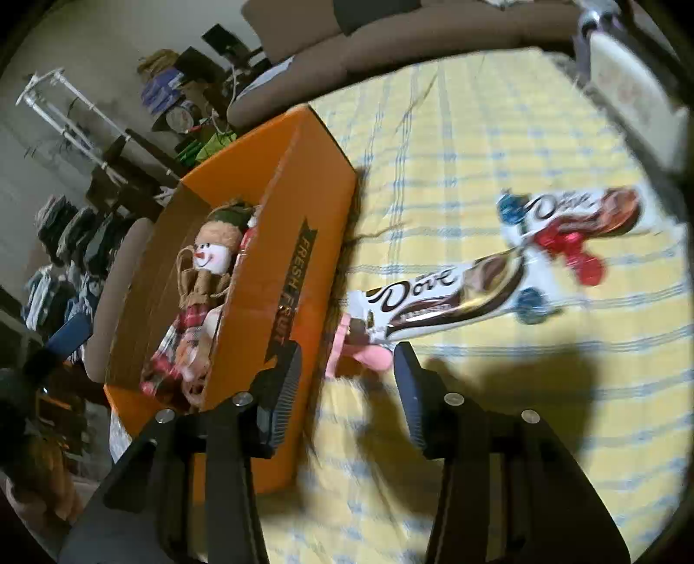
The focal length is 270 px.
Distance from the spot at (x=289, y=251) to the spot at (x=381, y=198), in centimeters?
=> roughly 10.9 centimeters
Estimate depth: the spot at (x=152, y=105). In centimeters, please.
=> roughly 126.5 centimeters
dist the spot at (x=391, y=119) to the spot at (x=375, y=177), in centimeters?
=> roughly 10.6 centimeters
